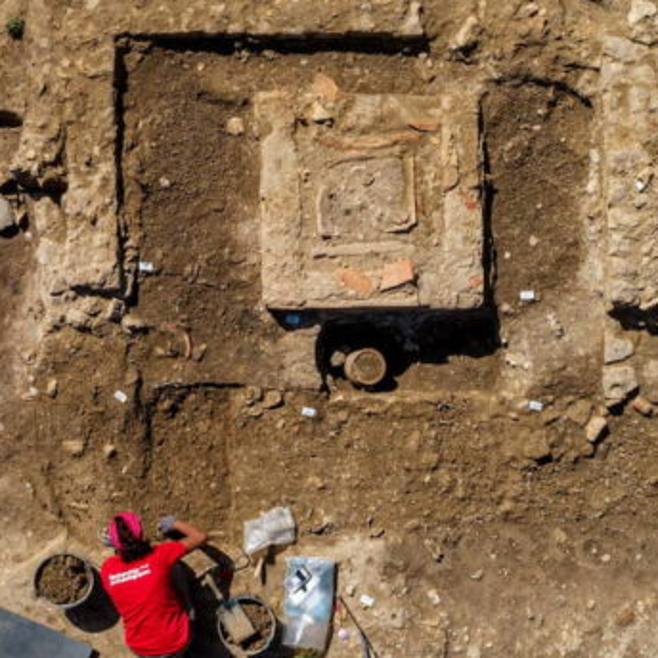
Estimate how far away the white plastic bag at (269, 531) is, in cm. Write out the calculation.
Endpoints: (242, 539), (296, 524)
Physical size ≈ 33.4 cm
Size in pixels = sqrt((296 - 242)^2 + (539 - 524)^2) = 56 px
Focal length ≈ 910 px
Distance = focal length * physical size / size in pixels = 910 * 33.4 / 56 = 542.8 cm
